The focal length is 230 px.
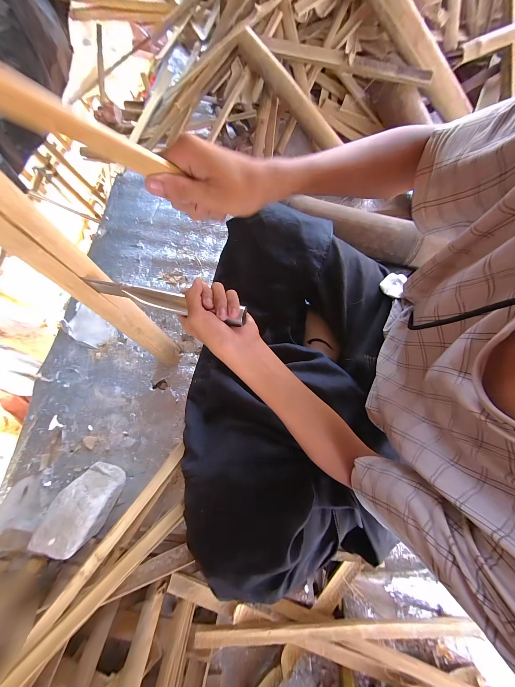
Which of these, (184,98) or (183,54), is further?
(183,54)

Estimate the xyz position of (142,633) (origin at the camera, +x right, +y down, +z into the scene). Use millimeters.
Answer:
(-203, 510, 403)

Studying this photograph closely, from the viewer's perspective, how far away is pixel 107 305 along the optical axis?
15.13 inches

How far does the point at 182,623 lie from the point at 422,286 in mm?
714

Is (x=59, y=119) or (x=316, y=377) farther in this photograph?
(x=316, y=377)

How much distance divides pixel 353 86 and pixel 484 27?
417 millimetres

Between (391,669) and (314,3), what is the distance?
1493mm

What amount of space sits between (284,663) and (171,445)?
44.9cm

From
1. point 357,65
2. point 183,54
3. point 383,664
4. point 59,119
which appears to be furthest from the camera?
point 183,54

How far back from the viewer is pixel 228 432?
45.3 cm

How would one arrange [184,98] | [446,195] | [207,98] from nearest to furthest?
[446,195] → [184,98] → [207,98]

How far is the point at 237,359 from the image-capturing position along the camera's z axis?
0.300 meters

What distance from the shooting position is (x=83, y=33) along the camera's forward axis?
3.706 feet

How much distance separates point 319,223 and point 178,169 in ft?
1.180

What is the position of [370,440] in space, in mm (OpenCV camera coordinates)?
(193, 166, 391)

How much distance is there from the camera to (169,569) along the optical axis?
43.8cm

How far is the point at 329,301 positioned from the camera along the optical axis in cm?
48.5

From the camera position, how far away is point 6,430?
1.008 m

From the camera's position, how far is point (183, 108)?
0.764 metres

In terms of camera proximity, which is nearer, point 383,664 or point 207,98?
point 383,664

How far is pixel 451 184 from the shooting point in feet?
0.877

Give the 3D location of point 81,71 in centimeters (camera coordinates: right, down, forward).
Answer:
(-98.4, -151.9, 127.7)

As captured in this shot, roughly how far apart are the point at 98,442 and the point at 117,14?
1789 millimetres
